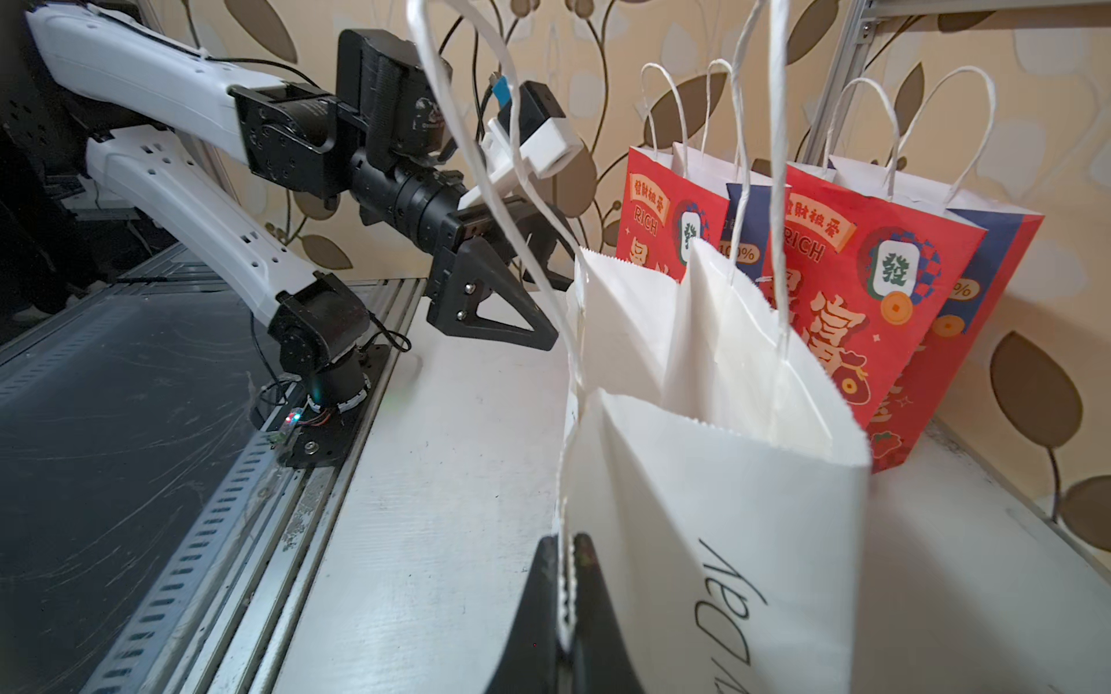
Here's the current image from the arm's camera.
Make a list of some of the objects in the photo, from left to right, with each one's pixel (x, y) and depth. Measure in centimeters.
- red paper gift bag: [663, 211]; 41.1 cm
- red paper gift bag: [871, 269]; 33.4 cm

